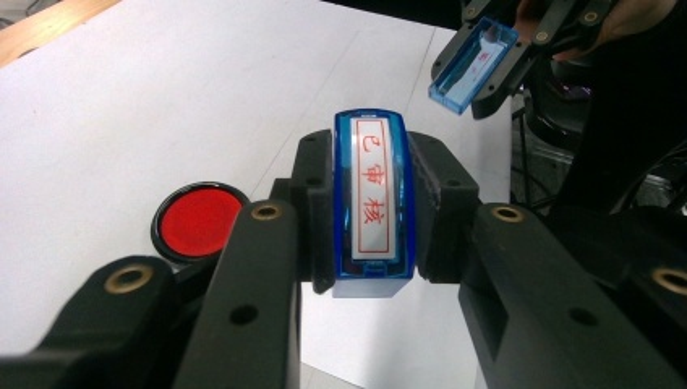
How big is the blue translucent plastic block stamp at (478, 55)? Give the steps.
Actual span ≈ 5.1 cm
Edges: (443, 104), (501, 24)
Span in pixels = sqrt((501 - 443)^2 + (104 - 24)^2) = 99 px
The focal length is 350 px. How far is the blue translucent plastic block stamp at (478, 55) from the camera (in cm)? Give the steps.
Depth = focal length * actual span / span in pixels = 350 * 5.1 / 99 = 18.0 cm
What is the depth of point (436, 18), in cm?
51.8
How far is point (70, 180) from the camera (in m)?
0.27
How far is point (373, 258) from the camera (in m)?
0.10
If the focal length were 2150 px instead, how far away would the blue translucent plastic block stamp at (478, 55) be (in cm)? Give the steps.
Depth = focal length * actual span / span in pixels = 2150 * 5.1 / 99 = 110.8 cm
